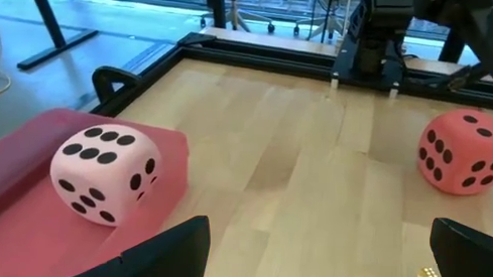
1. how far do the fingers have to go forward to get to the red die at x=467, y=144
Roughly 0.212 meters.
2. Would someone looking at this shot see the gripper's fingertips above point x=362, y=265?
Yes.
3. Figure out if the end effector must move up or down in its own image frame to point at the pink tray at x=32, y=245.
Down.
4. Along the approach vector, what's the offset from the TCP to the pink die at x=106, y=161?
Roughly 0.153 meters.
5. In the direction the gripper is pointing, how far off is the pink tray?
Roughly 0.157 meters.
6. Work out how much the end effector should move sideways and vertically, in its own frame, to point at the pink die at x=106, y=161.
0.157 meters left, then 0.025 meters down.
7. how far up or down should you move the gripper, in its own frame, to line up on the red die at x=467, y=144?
0.026 meters down.
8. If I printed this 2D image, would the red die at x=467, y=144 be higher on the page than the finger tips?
Yes.
